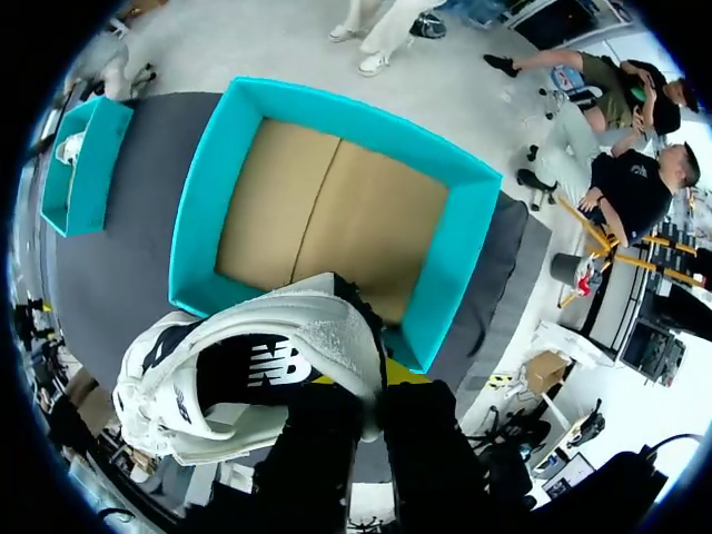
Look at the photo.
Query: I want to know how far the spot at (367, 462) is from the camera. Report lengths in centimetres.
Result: 54.5
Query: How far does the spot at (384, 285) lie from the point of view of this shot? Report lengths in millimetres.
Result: 404
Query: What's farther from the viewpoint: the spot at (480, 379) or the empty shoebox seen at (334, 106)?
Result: spot at (480, 379)
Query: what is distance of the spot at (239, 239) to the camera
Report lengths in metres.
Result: 0.341
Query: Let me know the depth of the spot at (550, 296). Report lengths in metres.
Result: 1.495
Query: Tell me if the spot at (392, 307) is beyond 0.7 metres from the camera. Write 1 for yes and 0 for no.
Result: 0
